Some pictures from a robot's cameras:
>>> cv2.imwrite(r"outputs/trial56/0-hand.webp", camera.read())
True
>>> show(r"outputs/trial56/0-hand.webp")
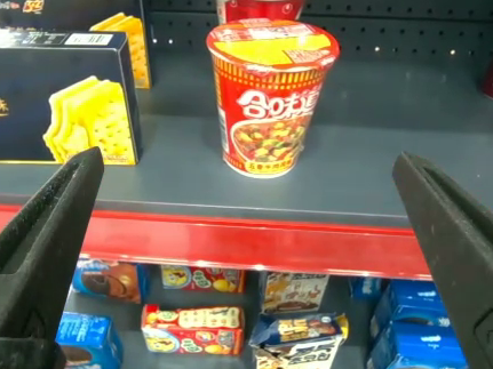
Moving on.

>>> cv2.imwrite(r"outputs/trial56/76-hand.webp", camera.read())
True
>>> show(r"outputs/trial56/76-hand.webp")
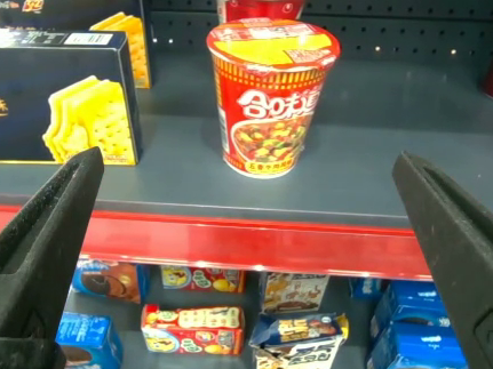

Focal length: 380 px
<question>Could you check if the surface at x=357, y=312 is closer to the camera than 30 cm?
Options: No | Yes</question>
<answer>No</answer>
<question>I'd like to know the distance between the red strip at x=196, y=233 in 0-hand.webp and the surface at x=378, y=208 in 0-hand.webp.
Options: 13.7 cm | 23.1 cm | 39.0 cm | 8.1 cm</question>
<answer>13.7 cm</answer>
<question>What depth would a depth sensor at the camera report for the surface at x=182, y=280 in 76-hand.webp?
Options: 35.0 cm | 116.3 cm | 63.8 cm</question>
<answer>63.8 cm</answer>
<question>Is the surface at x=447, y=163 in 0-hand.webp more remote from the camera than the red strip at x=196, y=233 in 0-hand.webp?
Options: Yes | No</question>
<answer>Yes</answer>
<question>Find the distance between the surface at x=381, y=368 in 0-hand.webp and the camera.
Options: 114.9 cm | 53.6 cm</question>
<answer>53.6 cm</answer>
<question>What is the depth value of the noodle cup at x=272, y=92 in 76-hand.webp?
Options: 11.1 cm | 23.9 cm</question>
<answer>23.9 cm</answer>
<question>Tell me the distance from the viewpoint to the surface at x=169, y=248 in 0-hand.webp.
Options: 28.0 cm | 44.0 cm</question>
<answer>28.0 cm</answer>
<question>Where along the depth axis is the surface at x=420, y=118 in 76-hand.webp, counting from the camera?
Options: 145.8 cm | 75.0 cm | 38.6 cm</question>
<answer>38.6 cm</answer>
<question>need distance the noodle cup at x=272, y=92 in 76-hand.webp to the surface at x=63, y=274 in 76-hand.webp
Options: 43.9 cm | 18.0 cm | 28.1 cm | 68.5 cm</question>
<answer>18.0 cm</answer>
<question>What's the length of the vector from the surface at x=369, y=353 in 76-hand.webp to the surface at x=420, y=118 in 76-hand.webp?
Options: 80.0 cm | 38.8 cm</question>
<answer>38.8 cm</answer>
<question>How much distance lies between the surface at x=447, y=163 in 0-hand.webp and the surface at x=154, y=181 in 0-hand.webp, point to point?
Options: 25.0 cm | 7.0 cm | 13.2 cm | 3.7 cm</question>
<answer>25.0 cm</answer>
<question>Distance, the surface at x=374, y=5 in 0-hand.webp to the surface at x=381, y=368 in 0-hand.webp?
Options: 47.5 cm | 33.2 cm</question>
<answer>47.5 cm</answer>
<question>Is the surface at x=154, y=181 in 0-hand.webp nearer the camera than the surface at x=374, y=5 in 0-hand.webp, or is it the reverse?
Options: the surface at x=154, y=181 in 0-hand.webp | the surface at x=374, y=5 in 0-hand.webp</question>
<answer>the surface at x=154, y=181 in 0-hand.webp</answer>
